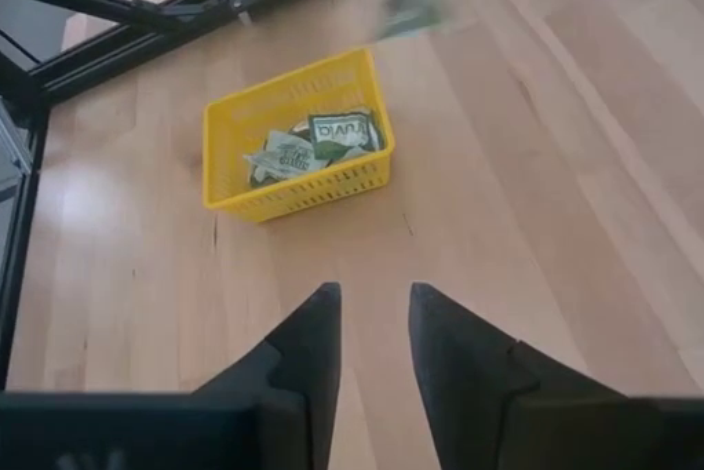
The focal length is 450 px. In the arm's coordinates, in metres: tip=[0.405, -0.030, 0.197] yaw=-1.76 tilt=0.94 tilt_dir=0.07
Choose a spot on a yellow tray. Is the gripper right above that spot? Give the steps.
Yellow tray: pixel (332, 87)
Going straight down, the gripper lands at: (453, 429)
Error right in the picture ≈ -0.062 m
Error up in the picture ≈ 0.273 m
Picture right, in the arm's axes = (cos(yaw), sin(yaw)) = (cos(-1.76), sin(-1.76)) = (-0.188, -0.982)
Picture up, in the arm's axes = (-sin(yaw), cos(yaw)) = (0.982, -0.188)
Move = error right × picture right + error up × picture up = -0.062 × (-0.188, -0.982) + 0.273 × (0.982, -0.188) = (0.280, 0.010) m
Target = tip + move = (0.405, -0.030) + (0.280, 0.010) = (0.685, -0.020) m
Length of the move = √(0.280² + 0.010²) = 0.280 m
Lined up (within 0.02 m)? 0.280 ≥ 0.02, so no
